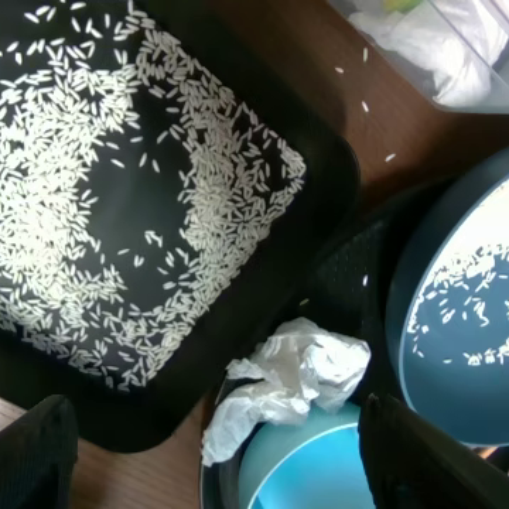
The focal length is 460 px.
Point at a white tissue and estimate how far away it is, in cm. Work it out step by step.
Pixel: (308, 362)
Edges: (216, 409), (364, 342)
Apparent span = sqrt((364 - 216)^2 + (409 - 342)^2) = 162 px
Real span ≈ 9.0 cm
Distance from the camera = focal length * real span / apparent span = 460 * 9.0 / 162 = 25.6 cm
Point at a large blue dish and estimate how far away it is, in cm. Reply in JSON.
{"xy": [501, 403], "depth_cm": 30.4}
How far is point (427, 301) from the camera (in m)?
0.279
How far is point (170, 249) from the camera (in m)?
0.241
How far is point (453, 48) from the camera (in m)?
0.222
